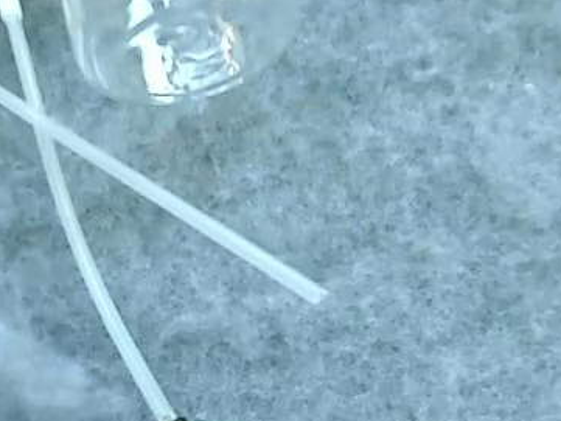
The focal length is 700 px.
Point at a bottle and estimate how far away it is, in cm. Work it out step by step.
Location: (174, 16)
Edges: (66, 19), (296, 19)
Apparent span = 296 - 66 = 230 px
Real span: about 5.0 cm
Depth = focal length * real span / apparent span = 700 * 5.0 / 230 = 15.2 cm
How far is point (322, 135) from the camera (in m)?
0.148
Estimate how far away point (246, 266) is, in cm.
14.4
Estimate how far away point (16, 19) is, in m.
0.152
